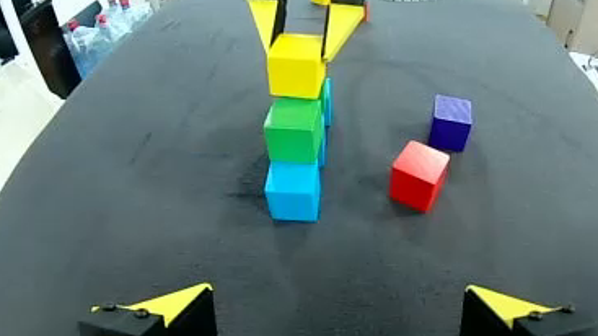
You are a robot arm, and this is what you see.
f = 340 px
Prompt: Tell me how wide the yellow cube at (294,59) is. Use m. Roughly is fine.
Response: About 0.03 m, judging by the image.

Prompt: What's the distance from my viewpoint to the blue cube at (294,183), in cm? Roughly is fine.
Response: Maybe 21 cm.

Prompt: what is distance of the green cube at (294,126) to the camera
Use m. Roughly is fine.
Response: About 0.20 m from the camera.

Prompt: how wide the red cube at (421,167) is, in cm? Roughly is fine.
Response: Looks like 3 cm.

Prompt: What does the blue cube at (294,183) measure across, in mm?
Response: About 33 mm.

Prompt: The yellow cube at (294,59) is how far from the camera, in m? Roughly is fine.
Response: It's about 0.19 m away.

